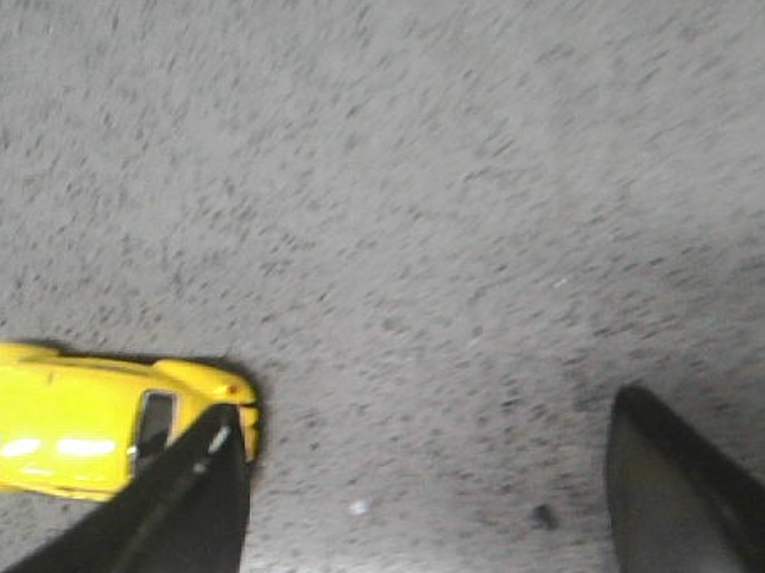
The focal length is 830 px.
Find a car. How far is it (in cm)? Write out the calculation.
Location: (32, 418)
Opposite edges: (89, 497), (100, 359)
Size in pixels = √((100 − 89)² + (497 − 359)²) = 138 px
True size ≈ 4.1 cm
Depth = focal length × true size ÷ size in pixels = 830 × 4.1 ÷ 138 = 24.7 cm
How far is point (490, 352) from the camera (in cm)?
26.6
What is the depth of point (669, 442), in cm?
9.7
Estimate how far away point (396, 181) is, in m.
0.290
